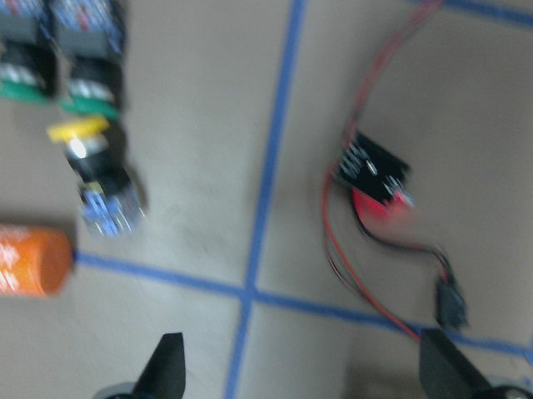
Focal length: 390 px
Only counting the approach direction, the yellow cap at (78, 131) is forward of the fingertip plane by 5 inches.
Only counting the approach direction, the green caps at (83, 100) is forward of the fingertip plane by 5 inches.
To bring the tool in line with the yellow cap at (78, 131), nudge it left.
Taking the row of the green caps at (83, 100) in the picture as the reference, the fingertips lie below it.
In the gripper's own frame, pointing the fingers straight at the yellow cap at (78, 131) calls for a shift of 6 inches left and 4 inches up.
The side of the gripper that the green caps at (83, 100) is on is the left.
